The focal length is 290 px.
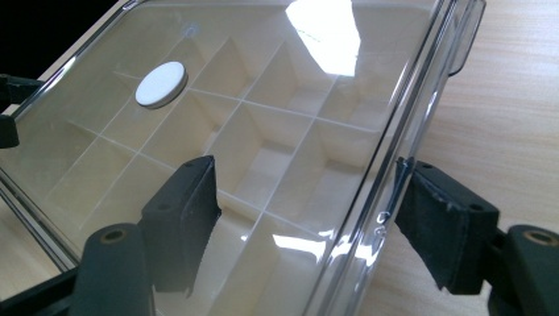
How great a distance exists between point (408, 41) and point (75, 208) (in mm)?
271

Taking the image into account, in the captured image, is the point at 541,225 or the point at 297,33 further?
the point at 297,33

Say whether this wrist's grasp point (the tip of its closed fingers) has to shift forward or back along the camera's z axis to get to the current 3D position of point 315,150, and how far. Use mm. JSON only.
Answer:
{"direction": "forward", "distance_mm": 72}

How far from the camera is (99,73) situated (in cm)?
25.9

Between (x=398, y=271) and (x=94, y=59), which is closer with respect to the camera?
(x=398, y=271)

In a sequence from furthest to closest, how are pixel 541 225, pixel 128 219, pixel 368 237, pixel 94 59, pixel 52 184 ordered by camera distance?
pixel 94 59
pixel 52 184
pixel 128 219
pixel 541 225
pixel 368 237

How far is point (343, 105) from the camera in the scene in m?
0.20

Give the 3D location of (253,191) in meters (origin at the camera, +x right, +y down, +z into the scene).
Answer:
(-0.019, 0.025, 0.213)

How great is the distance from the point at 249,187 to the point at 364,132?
9.7 centimetres

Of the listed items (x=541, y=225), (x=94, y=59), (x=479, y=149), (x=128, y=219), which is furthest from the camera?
(x=94, y=59)

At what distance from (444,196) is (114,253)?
81mm

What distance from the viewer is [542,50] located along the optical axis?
20.0cm

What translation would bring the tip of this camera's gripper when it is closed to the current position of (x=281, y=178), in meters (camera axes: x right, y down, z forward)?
(-0.007, 0.005, 0.045)

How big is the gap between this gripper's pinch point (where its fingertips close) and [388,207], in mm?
39

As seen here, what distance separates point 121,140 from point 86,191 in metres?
0.05

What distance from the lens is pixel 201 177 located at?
88mm

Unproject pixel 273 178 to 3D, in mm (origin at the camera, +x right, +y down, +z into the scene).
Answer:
(-4, 15, 213)

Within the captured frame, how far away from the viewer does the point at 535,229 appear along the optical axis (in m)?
0.07

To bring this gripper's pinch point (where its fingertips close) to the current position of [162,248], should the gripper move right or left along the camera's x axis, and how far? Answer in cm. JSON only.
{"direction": "left", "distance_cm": 3.8}

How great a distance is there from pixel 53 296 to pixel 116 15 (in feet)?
0.95

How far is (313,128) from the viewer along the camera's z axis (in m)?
0.17

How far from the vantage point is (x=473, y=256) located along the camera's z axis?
7.0 cm

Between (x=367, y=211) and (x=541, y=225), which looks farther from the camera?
(x=541, y=225)

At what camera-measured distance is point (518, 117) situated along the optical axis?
0.594ft

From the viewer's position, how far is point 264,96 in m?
0.21

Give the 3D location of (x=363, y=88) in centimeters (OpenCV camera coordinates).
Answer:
(6.2, -5.1, 21.2)

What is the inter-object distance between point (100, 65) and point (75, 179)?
0.11 meters
